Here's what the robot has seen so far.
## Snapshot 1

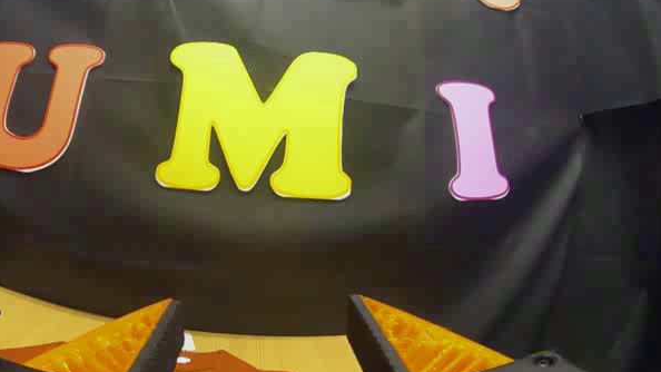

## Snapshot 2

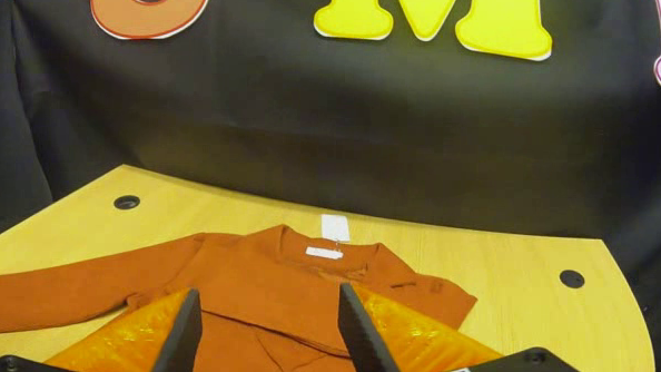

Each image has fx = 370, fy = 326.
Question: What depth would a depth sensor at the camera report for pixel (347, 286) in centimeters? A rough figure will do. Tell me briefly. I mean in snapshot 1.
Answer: 71 centimetres.

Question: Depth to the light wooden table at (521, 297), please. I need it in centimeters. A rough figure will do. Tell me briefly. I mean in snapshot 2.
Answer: Estimated at 48 centimetres.

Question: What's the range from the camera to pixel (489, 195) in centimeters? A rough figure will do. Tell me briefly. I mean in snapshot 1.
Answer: The camera is 77 centimetres from pixel (489, 195).

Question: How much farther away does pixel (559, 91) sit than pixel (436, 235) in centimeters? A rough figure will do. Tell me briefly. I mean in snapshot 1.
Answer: Just about 11 centimetres.

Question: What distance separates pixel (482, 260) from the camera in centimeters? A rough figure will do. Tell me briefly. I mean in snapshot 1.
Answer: Close to 79 centimetres.

